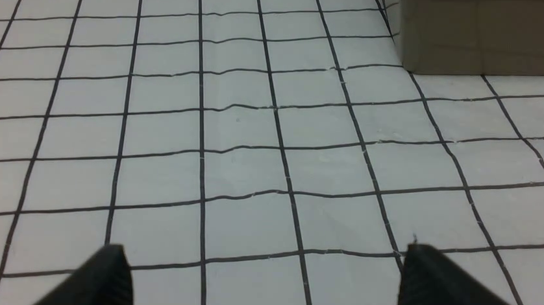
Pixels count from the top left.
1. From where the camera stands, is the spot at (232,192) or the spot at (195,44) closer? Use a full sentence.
Of the spot at (195,44) and the spot at (232,192), the one nearer the lens is the spot at (232,192).
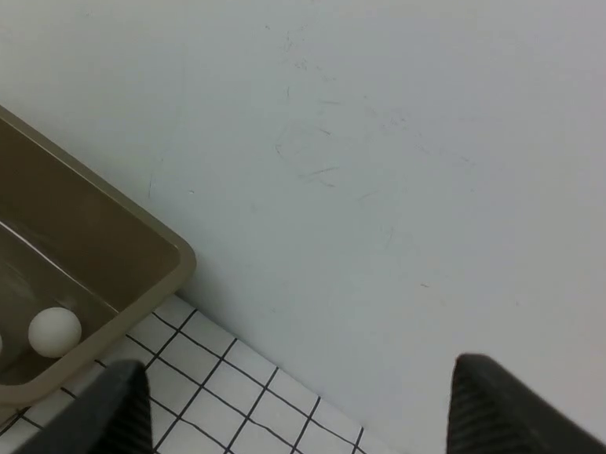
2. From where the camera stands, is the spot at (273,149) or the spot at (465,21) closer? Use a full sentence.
Of the spot at (465,21) and the spot at (273,149), the one nearer the lens is the spot at (465,21).
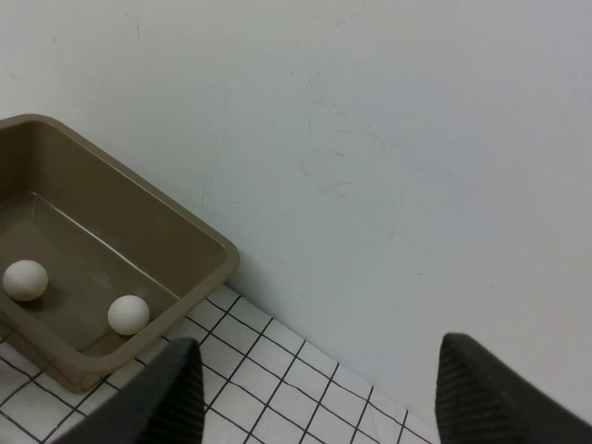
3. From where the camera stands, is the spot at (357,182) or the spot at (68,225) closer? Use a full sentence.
Of the spot at (68,225) and the spot at (357,182), the one nearer the lens is the spot at (357,182).
